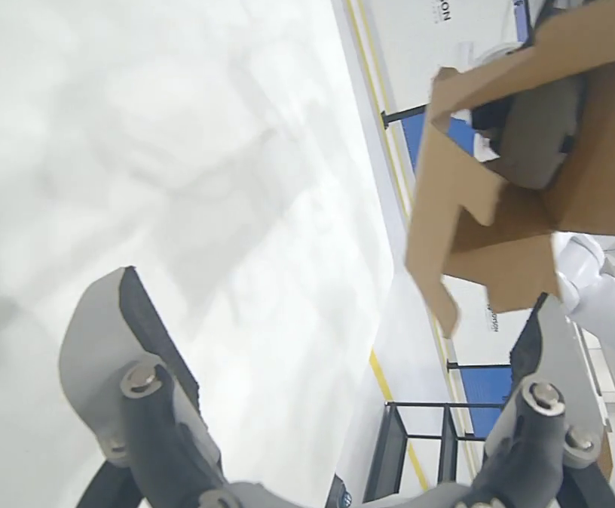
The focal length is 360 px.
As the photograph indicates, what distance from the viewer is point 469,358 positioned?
377.2 cm

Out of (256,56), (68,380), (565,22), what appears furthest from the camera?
(256,56)

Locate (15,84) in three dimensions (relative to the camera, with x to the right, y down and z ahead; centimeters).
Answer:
(-13.5, -7.8, 17.9)

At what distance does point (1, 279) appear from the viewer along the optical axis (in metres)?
0.164

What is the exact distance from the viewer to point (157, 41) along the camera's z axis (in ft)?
0.853

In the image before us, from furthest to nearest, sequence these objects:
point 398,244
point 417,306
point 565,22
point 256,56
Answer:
1. point 417,306
2. point 398,244
3. point 256,56
4. point 565,22

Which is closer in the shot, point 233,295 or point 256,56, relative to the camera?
point 233,295

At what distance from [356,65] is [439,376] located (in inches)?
117.91

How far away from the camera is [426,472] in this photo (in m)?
2.666

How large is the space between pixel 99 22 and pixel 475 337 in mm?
4065

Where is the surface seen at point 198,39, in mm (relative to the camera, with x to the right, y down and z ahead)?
(-84, -166, 297)

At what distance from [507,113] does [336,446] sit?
41.3 centimetres

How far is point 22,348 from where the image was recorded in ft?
0.545

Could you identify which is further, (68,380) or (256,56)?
(256,56)

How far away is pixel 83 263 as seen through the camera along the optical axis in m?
0.197

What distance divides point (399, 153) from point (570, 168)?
10.171ft

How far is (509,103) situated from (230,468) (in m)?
0.298

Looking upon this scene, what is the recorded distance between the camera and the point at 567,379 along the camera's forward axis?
0.080 meters

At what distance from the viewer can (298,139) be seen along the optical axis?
427 millimetres

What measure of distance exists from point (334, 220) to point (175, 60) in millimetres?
272

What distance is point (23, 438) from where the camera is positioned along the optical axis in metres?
0.159

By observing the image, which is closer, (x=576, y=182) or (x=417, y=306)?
(x=576, y=182)

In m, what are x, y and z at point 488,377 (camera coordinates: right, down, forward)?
(1.930, 1.316, 3.593)
